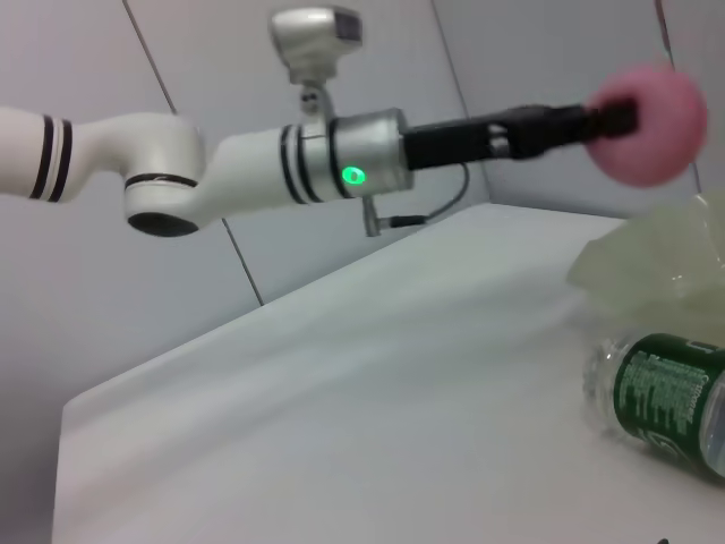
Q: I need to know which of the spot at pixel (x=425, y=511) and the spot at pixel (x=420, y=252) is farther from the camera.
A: the spot at pixel (x=420, y=252)
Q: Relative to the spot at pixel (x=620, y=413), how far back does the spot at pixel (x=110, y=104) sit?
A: 418 mm
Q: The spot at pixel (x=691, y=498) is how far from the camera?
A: 336 mm
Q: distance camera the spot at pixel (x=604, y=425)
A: 411 mm
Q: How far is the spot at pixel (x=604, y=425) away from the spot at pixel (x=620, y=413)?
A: 54 mm
